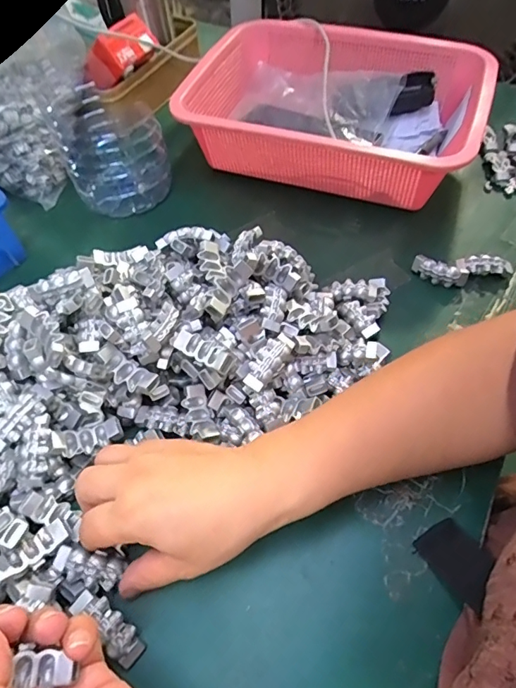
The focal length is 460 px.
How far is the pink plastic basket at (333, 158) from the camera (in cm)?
51.4
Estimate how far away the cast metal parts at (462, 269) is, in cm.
42.4
